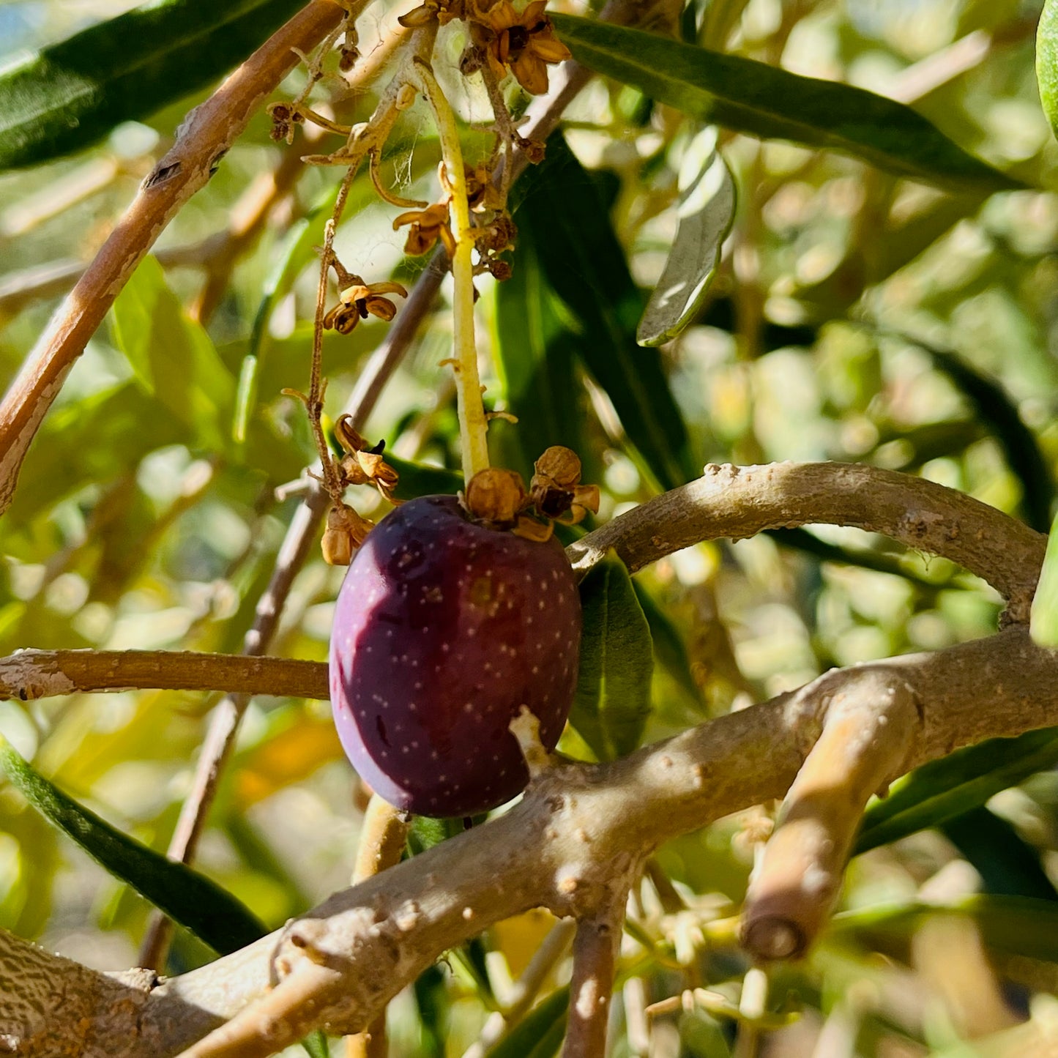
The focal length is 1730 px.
**Question:** Guess the length of the olive stem.
**Answer:** I'd put the olive stem at 2.7 cm.

**Question:** Looking at the purple olive, how wide is it?
**Answer:** My estimate is 1.6 cm.

**Question:** How broad is the thin brown twig at (825, 817)?
**Answer:** I'd put it at 0.4 cm.

**Question:** depth from camera for the purple olive
**Answer:** 11.3 cm or so.

